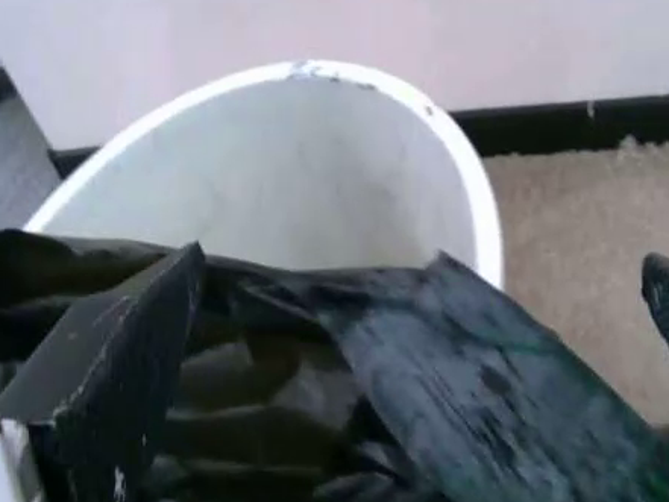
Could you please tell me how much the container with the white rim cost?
I'm sorry, but I can't tell its price from the photo.
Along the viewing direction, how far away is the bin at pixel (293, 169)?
306 mm.
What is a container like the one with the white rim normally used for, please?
Holding rubbish, most likely.
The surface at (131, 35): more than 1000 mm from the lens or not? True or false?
False.
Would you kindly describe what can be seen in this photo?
A pale container with a rounded white rim stands near a light wall with a dark strip along its base. Crumpled, dark, shiny plastic-like material covers the front of the view, and there is beige carpet to the right. Dark shapes at the left and right edges are probably parts of the gripper.
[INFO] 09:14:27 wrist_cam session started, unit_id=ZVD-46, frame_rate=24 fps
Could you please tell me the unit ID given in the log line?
The unit ID in the log line is ZVD-46.
